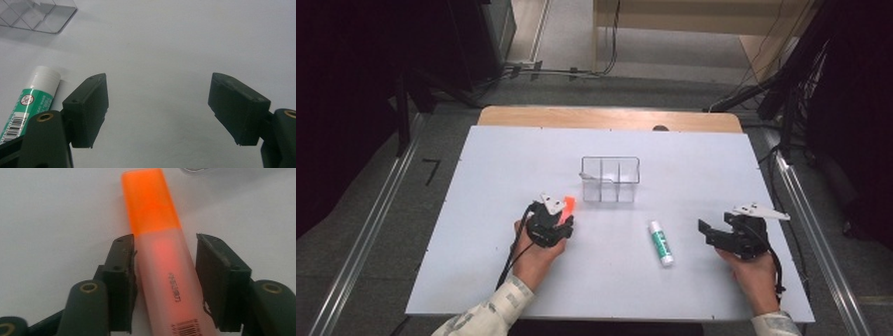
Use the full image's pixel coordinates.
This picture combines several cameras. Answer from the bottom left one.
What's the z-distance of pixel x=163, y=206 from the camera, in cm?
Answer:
Pixel x=163, y=206 sits about 10.2cm away.
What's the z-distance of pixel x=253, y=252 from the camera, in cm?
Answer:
Pixel x=253, y=252 sits about 11.4cm away.
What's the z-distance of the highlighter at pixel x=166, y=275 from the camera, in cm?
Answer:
The highlighter at pixel x=166, y=275 sits about 8.6cm away.
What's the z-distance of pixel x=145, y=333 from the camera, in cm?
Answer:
Pixel x=145, y=333 sits about 9.7cm away.
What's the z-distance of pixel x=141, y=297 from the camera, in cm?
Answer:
Pixel x=141, y=297 sits about 9.5cm away.
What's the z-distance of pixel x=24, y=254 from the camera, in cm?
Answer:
Pixel x=24, y=254 sits about 11.2cm away.
